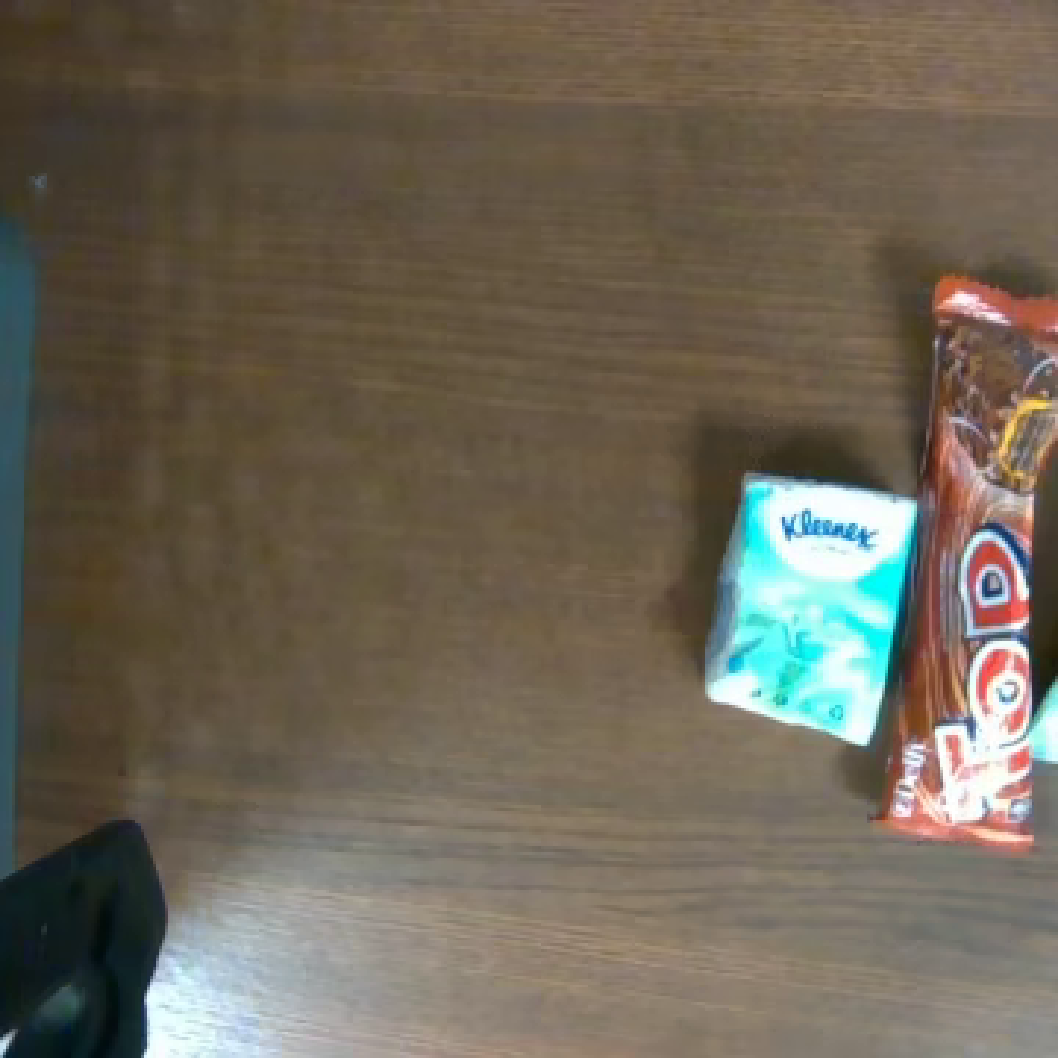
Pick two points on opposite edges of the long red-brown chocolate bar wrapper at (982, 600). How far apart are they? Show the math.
Real size ≈ 16.9 cm
Opposite edges: (956, 839), (1016, 298)
Size in pixels = sqrt((1016 - 956)^2 + (839 - 298)^2) = 544 px
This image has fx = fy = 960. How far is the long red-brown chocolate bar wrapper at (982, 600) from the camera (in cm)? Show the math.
Depth = focal length * real size / size in pixels = 960 * 16.9 / 544 = 29.8 cm
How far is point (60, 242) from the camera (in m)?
0.347
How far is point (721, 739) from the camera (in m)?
0.325
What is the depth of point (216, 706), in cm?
34.6
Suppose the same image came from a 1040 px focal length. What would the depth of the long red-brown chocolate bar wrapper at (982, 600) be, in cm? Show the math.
Depth = focal length * real size / size in pixels = 1040 * 16.9 / 544 = 32.3 cm
